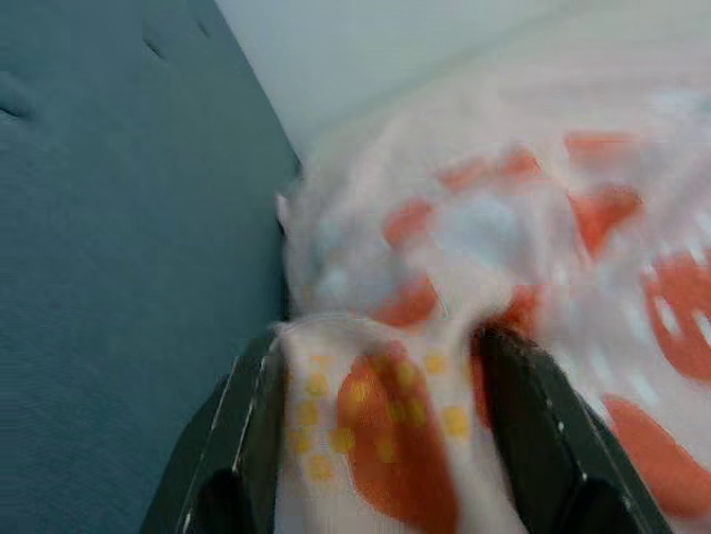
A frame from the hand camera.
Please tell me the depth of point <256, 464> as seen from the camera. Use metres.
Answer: 0.076 m
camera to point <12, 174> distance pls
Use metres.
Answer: 0.163 m
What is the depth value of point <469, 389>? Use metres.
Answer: 0.091 m
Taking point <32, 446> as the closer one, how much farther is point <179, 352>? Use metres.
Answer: 0.082 m
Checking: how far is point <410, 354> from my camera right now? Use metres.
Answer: 0.094 m
